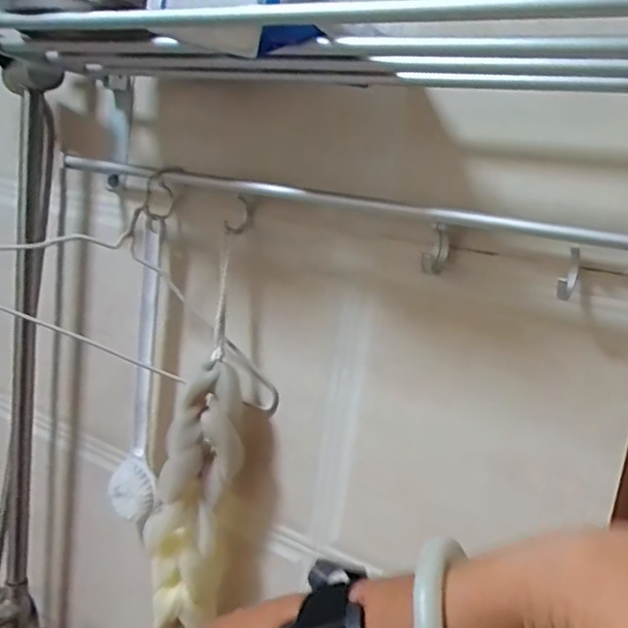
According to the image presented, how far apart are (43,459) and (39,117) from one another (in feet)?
1.498

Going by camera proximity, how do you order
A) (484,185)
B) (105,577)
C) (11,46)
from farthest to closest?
(105,577) > (11,46) > (484,185)

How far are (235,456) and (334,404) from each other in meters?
0.121

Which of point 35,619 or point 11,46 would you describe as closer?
point 11,46

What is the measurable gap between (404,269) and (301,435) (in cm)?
19.5

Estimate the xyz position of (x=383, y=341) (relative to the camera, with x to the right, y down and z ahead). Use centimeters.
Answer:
(6.3, 2.5, 56.0)

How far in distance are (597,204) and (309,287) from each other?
0.266 m

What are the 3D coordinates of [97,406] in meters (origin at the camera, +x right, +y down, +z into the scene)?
(-0.302, 0.129, 0.865)

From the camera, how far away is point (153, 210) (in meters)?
0.643

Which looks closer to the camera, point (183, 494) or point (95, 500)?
point (183, 494)

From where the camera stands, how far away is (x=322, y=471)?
588 millimetres

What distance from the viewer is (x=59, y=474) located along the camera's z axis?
2.854 ft

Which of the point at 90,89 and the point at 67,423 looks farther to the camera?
the point at 67,423

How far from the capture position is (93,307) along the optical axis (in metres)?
0.802

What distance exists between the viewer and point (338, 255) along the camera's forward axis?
57.6cm

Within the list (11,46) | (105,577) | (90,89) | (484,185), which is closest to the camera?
(484,185)

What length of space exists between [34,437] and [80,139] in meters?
0.403

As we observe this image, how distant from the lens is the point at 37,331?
0.786 meters

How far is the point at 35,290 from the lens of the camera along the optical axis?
803mm

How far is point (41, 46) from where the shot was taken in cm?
58.2

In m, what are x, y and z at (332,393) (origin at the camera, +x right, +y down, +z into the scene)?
(0.017, 0.074, 0.580)

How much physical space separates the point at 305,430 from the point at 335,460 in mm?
45

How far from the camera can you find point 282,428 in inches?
24.72
